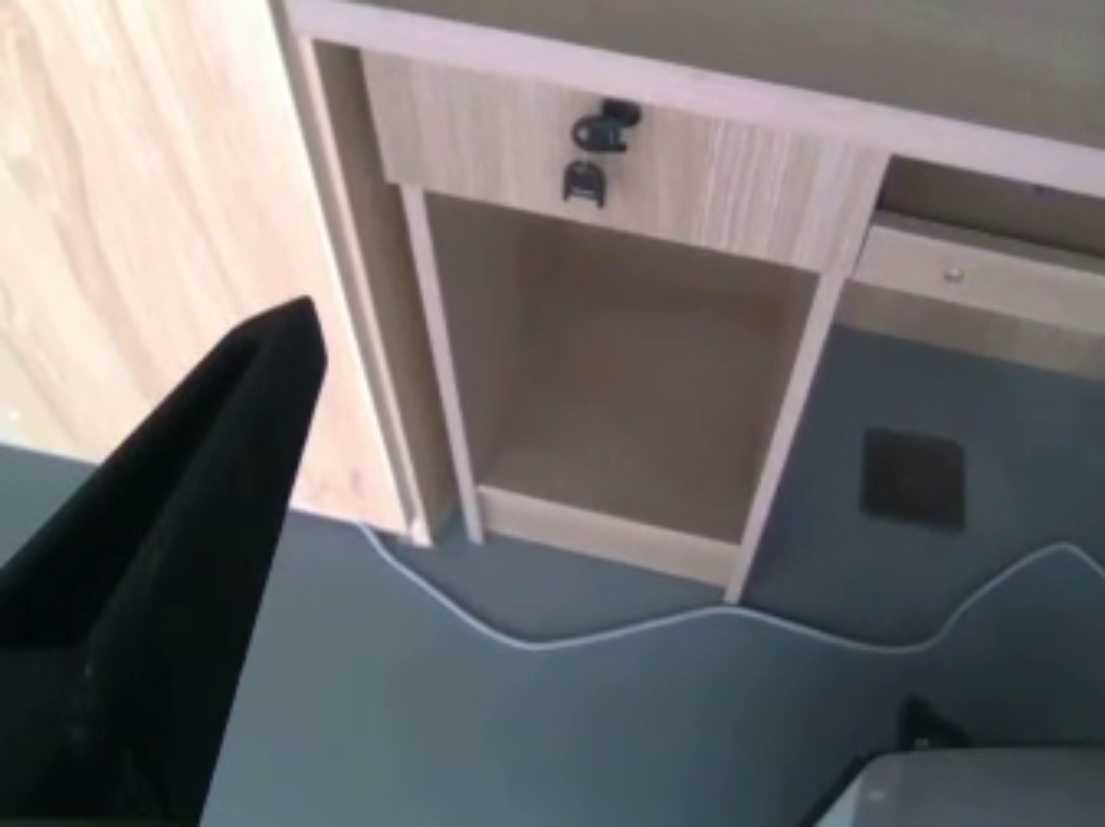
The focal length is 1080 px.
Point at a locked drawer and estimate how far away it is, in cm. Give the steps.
Location: (575, 155)
Edges: (376, 115), (865, 214)
Span in the image = √((865 − 376)² + (214 − 115)²) = 499 px
True span ≈ 27.4 cm
Distance = focal length × true span ÷ span in the image = 1080 × 27.4 ÷ 499 = 59.3 cm
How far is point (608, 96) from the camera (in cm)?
53.4
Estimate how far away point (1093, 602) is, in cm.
111.2
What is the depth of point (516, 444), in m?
1.02
